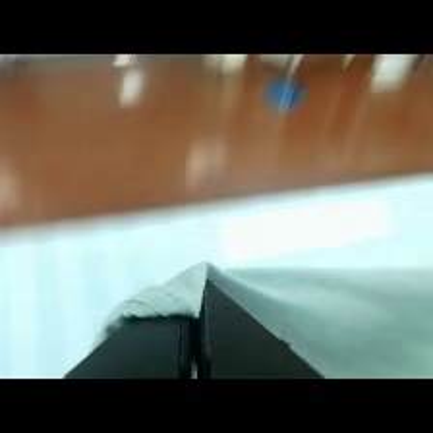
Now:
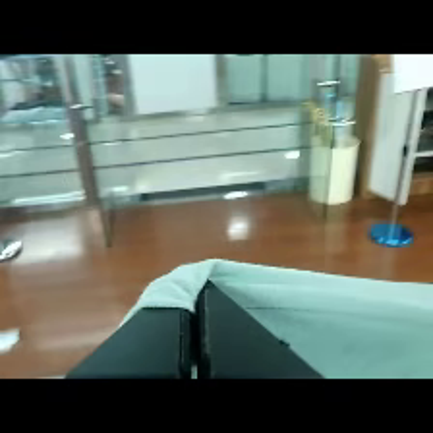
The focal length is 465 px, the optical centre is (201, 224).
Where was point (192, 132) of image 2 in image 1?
out of view
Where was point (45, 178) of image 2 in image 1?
out of view
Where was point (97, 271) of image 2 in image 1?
out of view
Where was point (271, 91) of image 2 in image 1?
out of view
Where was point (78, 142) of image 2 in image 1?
out of view
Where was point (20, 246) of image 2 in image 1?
out of view
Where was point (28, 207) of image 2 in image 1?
out of view
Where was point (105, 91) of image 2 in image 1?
out of view
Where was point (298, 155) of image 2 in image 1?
out of view
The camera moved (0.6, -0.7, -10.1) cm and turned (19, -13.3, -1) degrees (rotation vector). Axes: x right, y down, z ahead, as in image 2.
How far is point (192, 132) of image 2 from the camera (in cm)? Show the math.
Same point in image 1: out of view, so can't triangulate
Depth by eye ≈ 147.3 cm
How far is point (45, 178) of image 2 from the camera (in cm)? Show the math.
Same point in image 1: out of view, so can't triangulate
Depth by eye ≈ 150.9 cm
